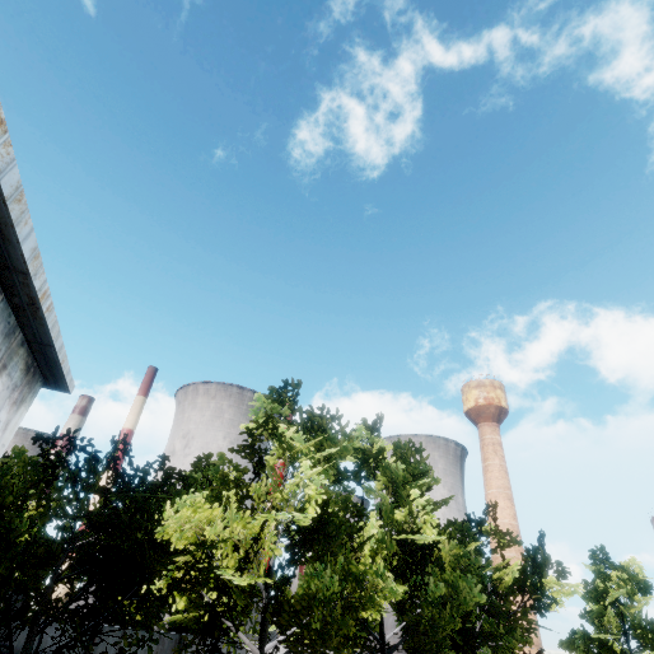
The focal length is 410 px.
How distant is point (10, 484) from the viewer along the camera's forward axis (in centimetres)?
978

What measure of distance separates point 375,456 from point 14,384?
11.6 m

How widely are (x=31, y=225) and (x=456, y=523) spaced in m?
24.2

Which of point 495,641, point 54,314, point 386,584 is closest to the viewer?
point 386,584

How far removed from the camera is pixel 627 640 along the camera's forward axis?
1851 cm

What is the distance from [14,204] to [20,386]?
6.32m

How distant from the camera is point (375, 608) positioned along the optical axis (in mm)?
9223

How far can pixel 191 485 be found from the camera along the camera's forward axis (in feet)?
65.6

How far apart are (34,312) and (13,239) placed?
2.58 m

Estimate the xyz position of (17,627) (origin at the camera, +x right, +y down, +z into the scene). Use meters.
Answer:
(-6.96, 6.77, 9.10)

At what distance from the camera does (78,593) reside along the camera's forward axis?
9.82 metres

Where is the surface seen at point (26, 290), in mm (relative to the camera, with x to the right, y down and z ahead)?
(-7102, -851, 9541)

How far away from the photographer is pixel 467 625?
17968 millimetres

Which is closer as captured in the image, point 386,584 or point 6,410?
point 386,584

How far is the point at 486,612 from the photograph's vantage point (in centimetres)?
1772

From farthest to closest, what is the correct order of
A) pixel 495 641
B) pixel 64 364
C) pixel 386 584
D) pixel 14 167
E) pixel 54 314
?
pixel 495 641 → pixel 64 364 → pixel 54 314 → pixel 386 584 → pixel 14 167

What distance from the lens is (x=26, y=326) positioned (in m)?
10.7

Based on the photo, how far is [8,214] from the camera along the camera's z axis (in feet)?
25.4

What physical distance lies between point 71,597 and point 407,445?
10.8 meters

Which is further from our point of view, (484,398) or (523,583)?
(484,398)

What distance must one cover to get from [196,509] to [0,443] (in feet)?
21.4

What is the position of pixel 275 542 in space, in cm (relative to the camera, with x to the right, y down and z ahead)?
(-132, 551, 1039)

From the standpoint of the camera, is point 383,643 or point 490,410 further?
point 490,410
